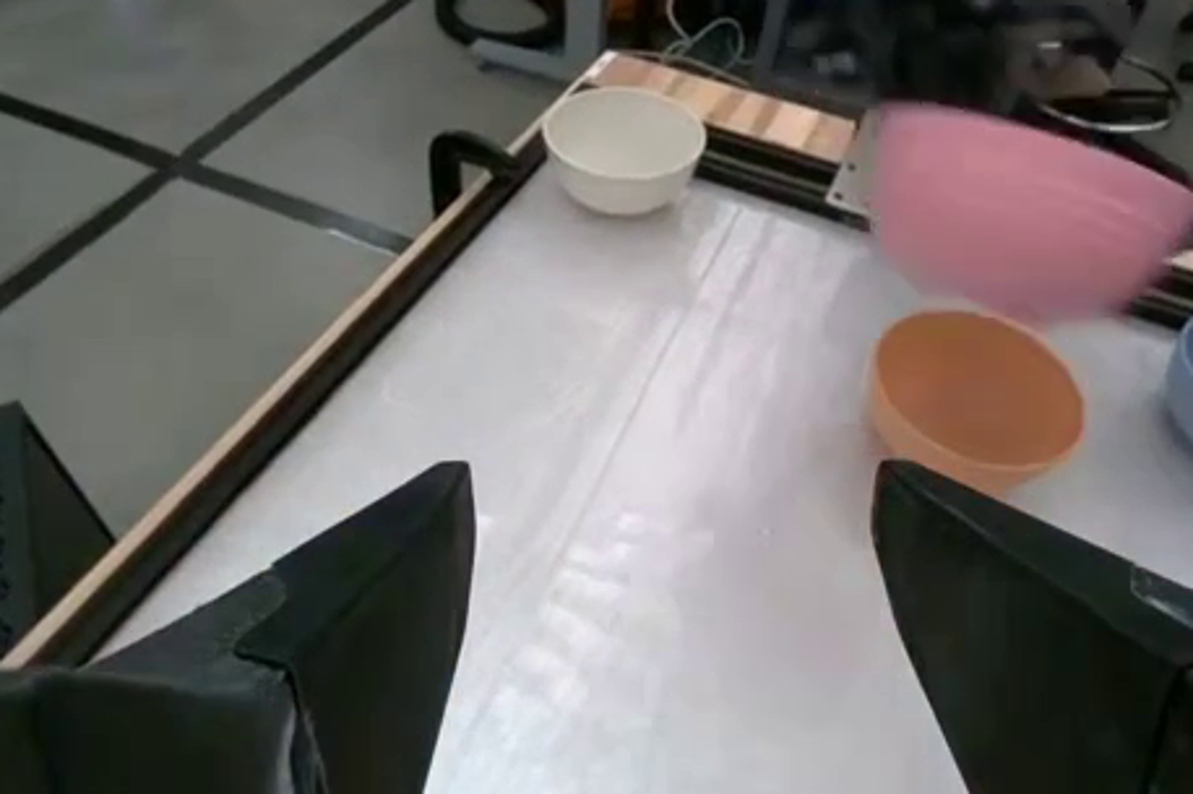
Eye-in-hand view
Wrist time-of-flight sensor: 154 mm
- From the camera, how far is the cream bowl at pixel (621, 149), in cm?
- Approx. 86.0 centimetres.
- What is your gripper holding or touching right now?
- My gripper isn't holding anything; its jaws are open and empty.
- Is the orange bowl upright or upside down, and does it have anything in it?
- Upright and empty
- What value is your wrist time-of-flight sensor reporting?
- My wrist time-of-flight sensor is reporting 154 mm.
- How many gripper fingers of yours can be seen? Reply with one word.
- Two
